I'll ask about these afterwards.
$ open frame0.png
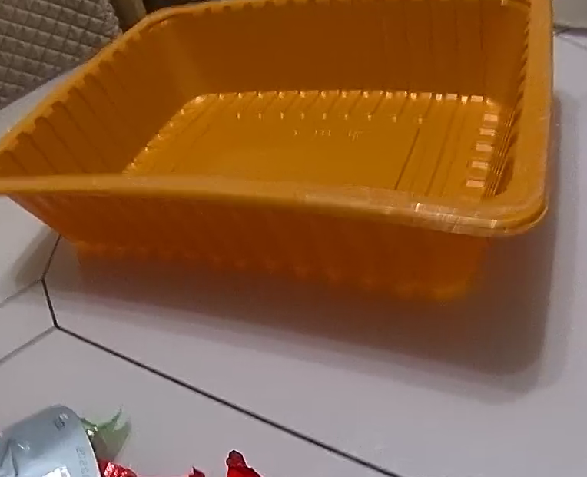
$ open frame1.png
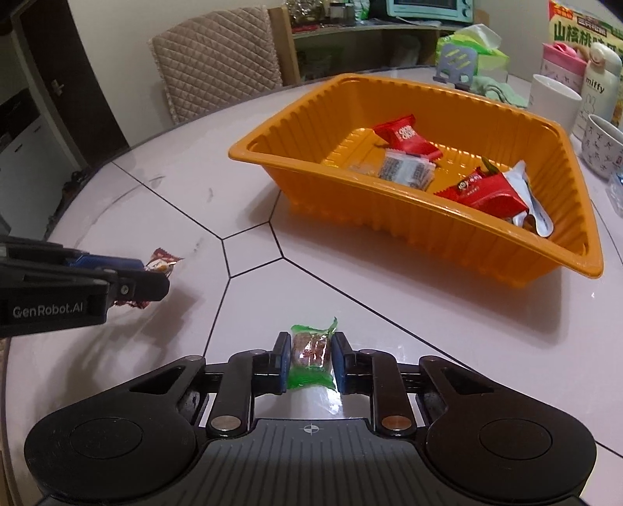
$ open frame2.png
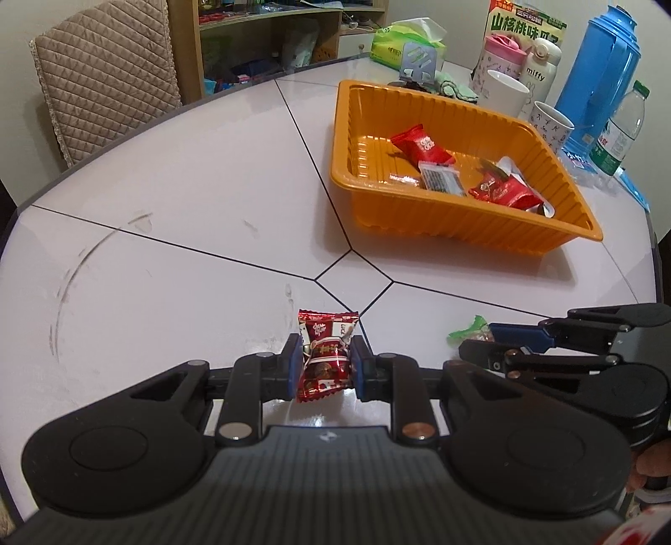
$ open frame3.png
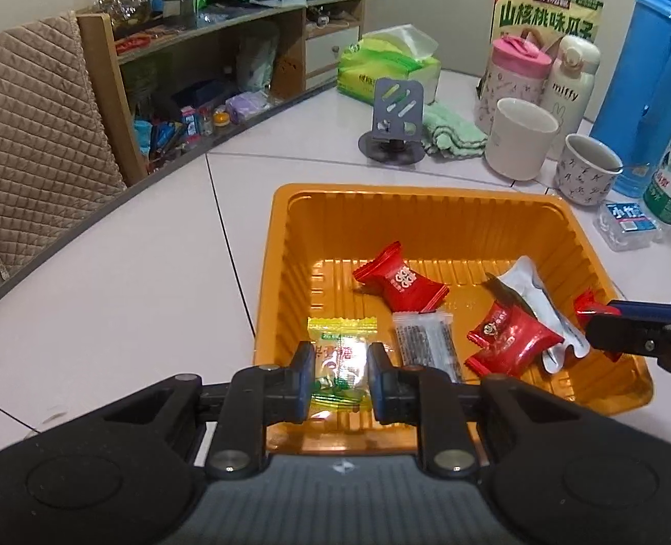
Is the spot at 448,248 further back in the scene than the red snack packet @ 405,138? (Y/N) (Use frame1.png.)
N
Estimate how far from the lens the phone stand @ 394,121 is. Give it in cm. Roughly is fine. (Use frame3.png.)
It's 42 cm away.
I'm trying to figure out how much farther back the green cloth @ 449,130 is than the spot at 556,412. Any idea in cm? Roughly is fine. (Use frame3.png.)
Close to 37 cm.
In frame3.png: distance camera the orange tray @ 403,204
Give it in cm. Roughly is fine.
I'd estimate 32 cm.
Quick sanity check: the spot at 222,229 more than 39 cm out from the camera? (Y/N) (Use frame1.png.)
N
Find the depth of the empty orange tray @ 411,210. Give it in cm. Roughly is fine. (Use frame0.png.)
17 cm, roughly.
